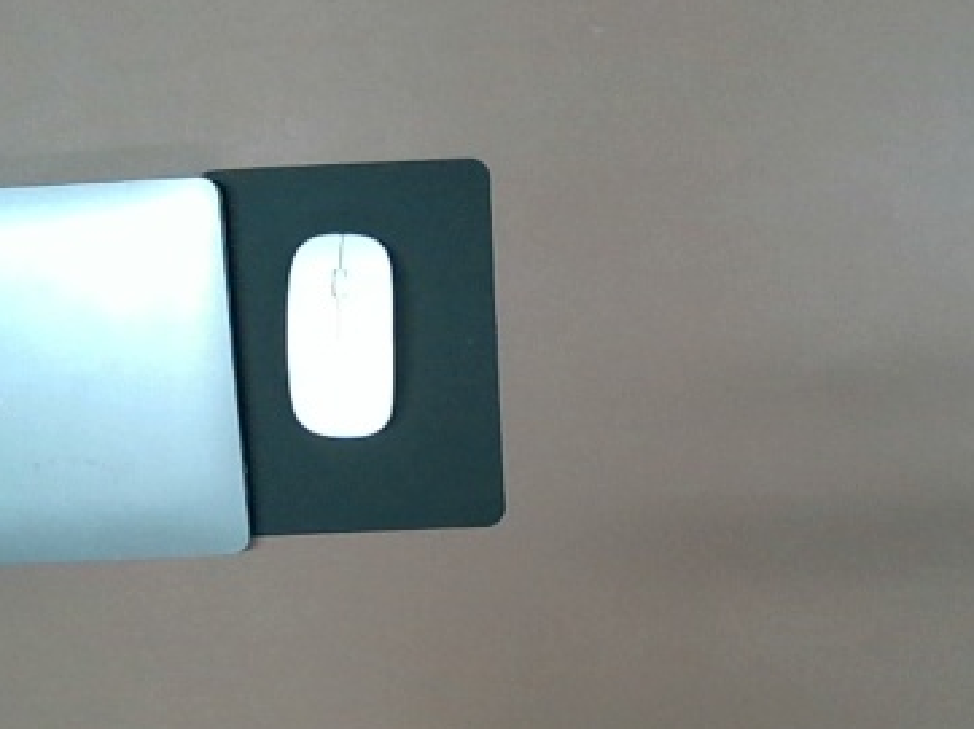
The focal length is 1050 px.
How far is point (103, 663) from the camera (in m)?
0.617
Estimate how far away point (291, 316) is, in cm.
57.7
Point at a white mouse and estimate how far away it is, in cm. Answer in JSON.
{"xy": [340, 273], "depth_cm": 57.3}
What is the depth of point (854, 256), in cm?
58.5
